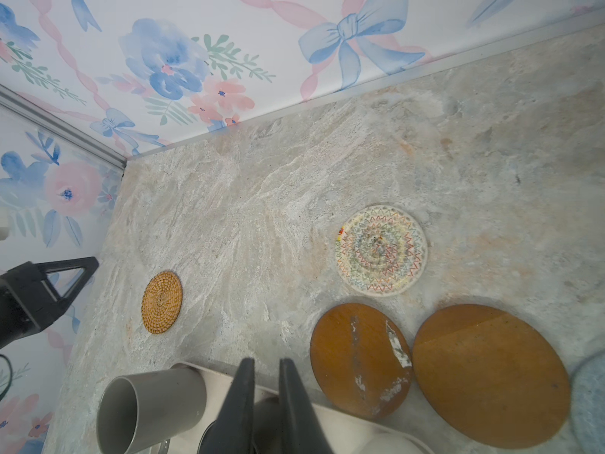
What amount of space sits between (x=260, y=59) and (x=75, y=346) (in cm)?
69.4

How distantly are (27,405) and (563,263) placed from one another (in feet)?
3.131

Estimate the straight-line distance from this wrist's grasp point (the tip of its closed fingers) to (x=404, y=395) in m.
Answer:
0.238

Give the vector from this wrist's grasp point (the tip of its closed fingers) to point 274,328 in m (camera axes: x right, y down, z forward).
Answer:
(-0.026, 0.081, 0.257)

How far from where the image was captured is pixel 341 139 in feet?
1.315

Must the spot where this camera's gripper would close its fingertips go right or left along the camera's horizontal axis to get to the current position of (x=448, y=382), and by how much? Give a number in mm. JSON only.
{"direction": "right", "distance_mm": 151}

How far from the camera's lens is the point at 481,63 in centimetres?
35.3

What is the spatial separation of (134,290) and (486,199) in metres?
0.600

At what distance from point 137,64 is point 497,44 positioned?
536 mm

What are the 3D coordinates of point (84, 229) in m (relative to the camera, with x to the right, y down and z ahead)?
(-0.596, 0.006, 0.617)

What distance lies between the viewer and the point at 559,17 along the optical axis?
34.9 centimetres

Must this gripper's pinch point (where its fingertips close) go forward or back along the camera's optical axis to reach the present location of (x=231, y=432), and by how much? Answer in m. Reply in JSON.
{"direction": "back", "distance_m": 0.034}

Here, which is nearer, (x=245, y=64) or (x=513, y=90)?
(x=513, y=90)

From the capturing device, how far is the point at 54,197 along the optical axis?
21.92 inches

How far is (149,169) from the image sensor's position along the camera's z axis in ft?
1.968

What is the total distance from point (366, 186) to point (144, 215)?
0.495 meters

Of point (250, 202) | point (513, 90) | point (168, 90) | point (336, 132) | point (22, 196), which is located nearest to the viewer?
point (513, 90)

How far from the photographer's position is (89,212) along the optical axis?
2.070ft

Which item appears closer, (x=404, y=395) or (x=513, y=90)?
(x=404, y=395)

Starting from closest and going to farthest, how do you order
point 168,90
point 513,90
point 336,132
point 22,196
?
point 513,90
point 336,132
point 168,90
point 22,196

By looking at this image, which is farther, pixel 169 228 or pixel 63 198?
pixel 63 198

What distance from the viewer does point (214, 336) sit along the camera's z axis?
38.3cm

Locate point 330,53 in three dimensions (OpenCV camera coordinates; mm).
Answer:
(39, -245, 394)

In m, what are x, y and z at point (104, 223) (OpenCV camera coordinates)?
(-0.576, -0.009, 0.665)

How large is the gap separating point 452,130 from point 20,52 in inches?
28.16

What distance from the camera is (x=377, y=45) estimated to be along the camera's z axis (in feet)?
1.253

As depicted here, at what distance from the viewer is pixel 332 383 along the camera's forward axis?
29.6cm
